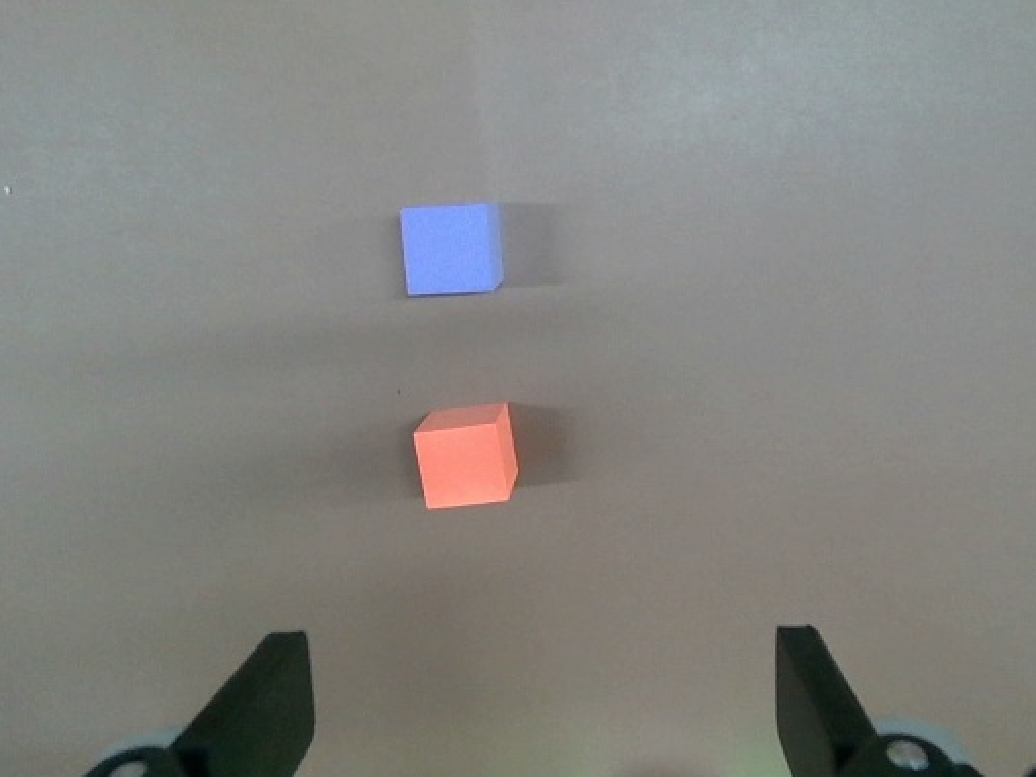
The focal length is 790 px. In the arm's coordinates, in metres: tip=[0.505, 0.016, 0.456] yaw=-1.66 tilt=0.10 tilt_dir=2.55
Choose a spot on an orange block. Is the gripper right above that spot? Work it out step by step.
Orange block: at (465, 455)
Where the gripper would land: (606, 309)
Error right in the picture ≈ -0.101 m
Error up in the picture ≈ -0.097 m
Picture right, in the arm's axes = (cos(yaw), sin(yaw)) = (cos(-1.66), sin(-1.66)) = (-0.089, -0.996)
Picture up, in the arm's axes = (-sin(yaw), cos(yaw)) = (0.996, -0.089)
Move = error right × picture right + error up × picture up = -0.101 × (-0.089, -0.996) + (-0.097) × (0.996, -0.089) = (-0.088, 0.109) m
Goal = tip + move = (0.505, 0.016) + (-0.088, 0.109) = (0.417, 0.125) m
Distance to move = √((-0.088)² + 0.109²) = 0.140 m
Lined up (within 0.02 m)? 0.140 ≥ 0.02, so no
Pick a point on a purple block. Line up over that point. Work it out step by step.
Purple block: at (449, 251)
Where the gripper would land: (606, 309)
Error right in the picture ≈ -0.106 m
Error up in the picture ≈ 0.051 m
Picture right, in the arm's axes = (cos(yaw), sin(yaw)) = (cos(-1.66), sin(-1.66)) = (-0.089, -0.996)
Picture up, in the arm's axes = (-sin(yaw), cos(yaw)) = (0.996, -0.089)
Move = error right × picture right + error up × picture up = -0.106 × (-0.089, -0.996) + 0.051 × (0.996, -0.089) = (0.060, 0.101) m
Goal = tip + move = (0.505, 0.016) + (0.060, 0.101) = (0.565, 0.117) m
Distance to move = √(0.060² + 0.101²) = 0.117 m
Already lined up (within 0.02 m)? 0.117 ≥ 0.02, so no
